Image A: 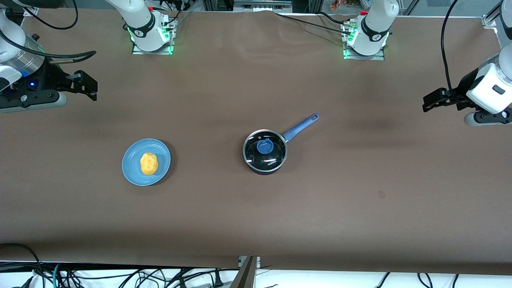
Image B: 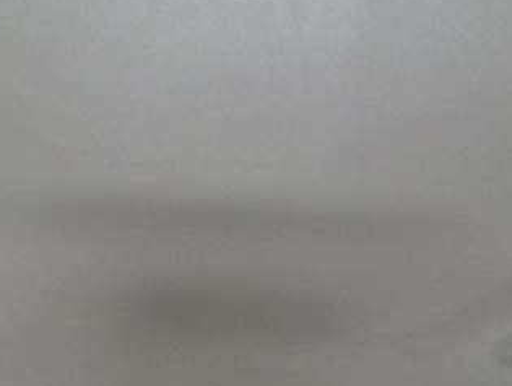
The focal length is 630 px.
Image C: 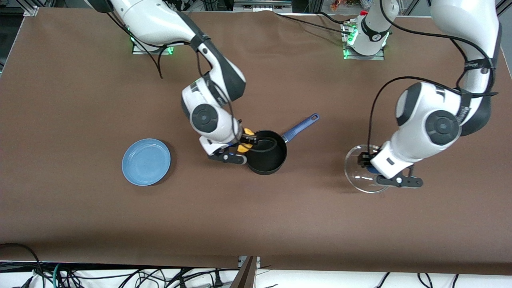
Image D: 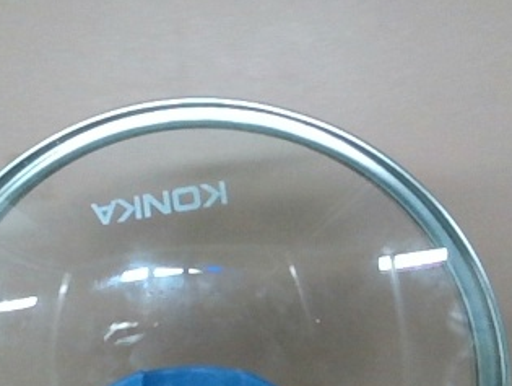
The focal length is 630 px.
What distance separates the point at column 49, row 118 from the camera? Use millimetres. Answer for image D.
346 millimetres

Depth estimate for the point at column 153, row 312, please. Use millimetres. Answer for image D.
310 millimetres

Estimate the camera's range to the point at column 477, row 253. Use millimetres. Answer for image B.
574 millimetres

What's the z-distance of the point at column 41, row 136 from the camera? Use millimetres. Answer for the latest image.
347 millimetres

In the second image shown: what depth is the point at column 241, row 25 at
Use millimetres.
533 millimetres

